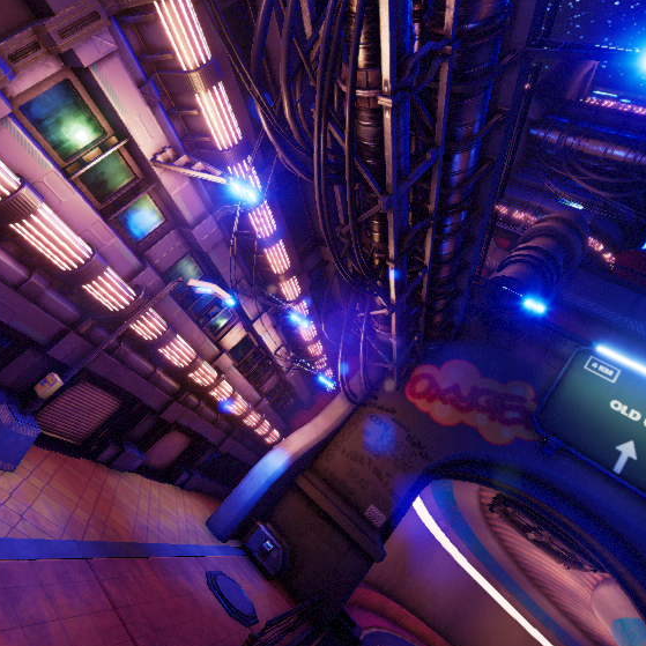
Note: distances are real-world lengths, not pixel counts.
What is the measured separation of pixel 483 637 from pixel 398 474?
117 ft

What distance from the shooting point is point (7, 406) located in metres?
8.26

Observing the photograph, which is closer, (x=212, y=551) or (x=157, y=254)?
(x=157, y=254)

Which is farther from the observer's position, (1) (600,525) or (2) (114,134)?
(1) (600,525)

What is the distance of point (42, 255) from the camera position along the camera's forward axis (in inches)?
312

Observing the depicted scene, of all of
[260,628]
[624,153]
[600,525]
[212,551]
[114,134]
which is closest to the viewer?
[114,134]

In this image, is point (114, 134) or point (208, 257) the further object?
point (208, 257)

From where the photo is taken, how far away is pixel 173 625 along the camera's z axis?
8.13m

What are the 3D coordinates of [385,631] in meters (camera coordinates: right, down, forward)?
(4.43, 22.04, 25.91)

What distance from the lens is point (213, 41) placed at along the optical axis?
8486 mm

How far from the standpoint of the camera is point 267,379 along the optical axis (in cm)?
1876

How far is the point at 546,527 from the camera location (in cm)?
2083

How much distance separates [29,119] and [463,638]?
52148mm

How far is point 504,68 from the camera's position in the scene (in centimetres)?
924

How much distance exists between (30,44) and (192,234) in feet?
16.0

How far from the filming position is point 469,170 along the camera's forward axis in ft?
37.3

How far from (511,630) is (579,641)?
7.38 meters

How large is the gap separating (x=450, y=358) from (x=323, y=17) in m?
17.5

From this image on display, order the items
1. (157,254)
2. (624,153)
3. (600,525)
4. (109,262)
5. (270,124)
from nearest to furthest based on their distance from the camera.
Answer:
(270,124) → (109,262) → (157,254) → (600,525) → (624,153)

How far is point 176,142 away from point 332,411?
13.9 metres

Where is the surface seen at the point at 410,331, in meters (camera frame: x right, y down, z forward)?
(4.84, 0.48, 20.44)

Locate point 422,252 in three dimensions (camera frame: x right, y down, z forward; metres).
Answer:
(3.84, -2.71, 14.40)

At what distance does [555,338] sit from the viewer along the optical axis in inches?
803
